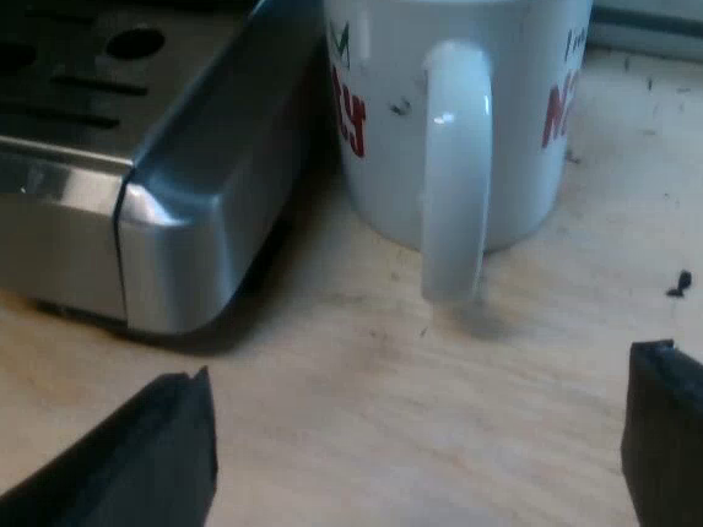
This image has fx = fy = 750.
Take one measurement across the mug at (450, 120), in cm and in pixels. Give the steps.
True span ≈ 7.4 cm
Endpoints: (338, 120), (567, 120)
Apparent span = 567 - 338 = 229 px
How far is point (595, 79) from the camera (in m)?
0.328
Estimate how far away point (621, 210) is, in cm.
27.5
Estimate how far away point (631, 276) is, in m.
0.254
